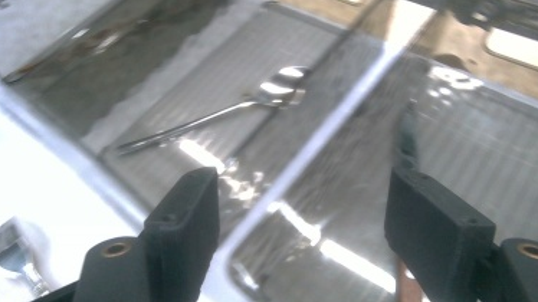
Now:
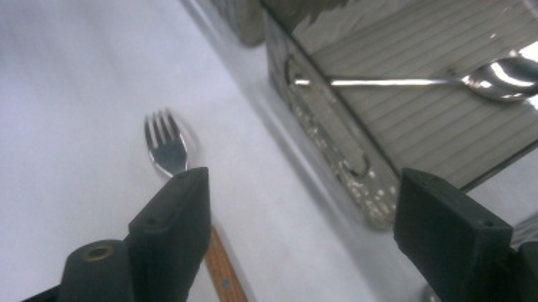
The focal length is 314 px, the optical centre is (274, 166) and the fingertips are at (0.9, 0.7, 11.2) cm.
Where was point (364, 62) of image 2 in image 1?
[179, 115]
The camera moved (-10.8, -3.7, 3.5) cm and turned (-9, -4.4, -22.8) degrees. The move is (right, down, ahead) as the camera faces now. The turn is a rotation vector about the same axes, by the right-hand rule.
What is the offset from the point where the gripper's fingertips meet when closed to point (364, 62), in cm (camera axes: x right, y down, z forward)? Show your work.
Match in image 1: (179, 115)
Lens distortion: small
Without the rotation = (179, 115) rotated by (9, 4.4, 22.8) degrees = (238, 36)
Disparity in x = 238 − 364 = -126 px
Pixels from centre = 238 − 274 = -36 px
Depth = (focal length × move right − pixels from centre × move ahead) ÷ disparity = (314 × (-10.8) − (-36) × 3.5) ÷ (-126) = (-3391.2 − (-126)) ÷ (-126) = -3265.2 ÷ (-126) = 25.9 cm
Right of the camera = (x − centre x) × depth ÷ focal length = (364 − 274) × 25.9 ÷ 314 = 7.4 cm
Down from the camera = (y − centre y) × depth ÷ focal length = (62 − 166) × 25.9 ÷ 314 = -8.6 cm
From the fingertips = (right, down, depth) − fingertips = (7.4, -8.6, 25.9) − (0.9, 0.7, 11.2) = (6.5, -9.3, 14.7) cm
Between the fingers? no
